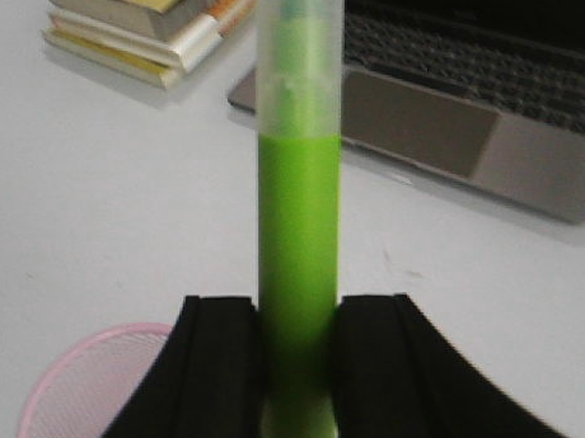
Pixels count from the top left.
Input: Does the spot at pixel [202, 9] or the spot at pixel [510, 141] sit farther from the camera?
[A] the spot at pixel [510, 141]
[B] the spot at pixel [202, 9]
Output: [B] the spot at pixel [202, 9]
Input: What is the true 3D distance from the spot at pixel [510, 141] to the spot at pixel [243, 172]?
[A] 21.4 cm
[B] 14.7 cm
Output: [A] 21.4 cm
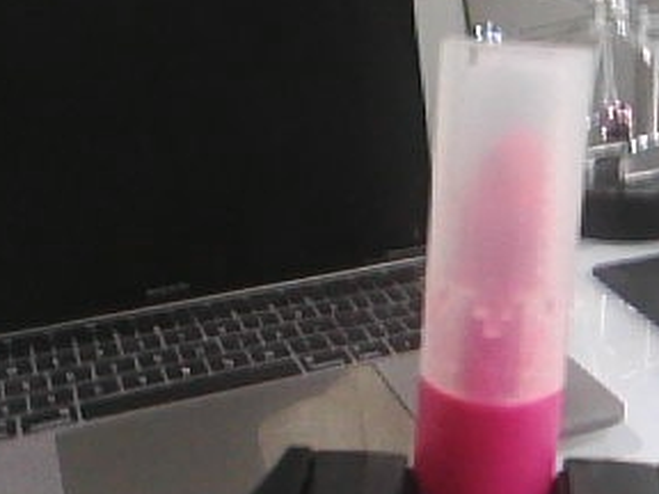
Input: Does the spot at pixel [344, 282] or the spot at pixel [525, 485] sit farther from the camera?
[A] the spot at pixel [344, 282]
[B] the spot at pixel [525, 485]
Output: [A] the spot at pixel [344, 282]
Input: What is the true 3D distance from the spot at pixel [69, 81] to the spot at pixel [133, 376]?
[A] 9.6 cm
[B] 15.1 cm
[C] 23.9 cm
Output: [B] 15.1 cm
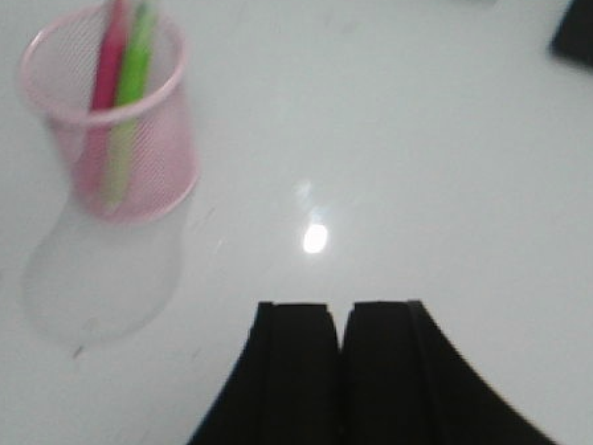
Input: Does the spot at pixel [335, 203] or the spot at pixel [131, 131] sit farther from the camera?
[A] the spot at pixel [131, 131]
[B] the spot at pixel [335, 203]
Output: [B] the spot at pixel [335, 203]
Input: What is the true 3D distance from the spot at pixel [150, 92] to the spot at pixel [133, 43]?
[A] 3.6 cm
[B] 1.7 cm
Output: [A] 3.6 cm
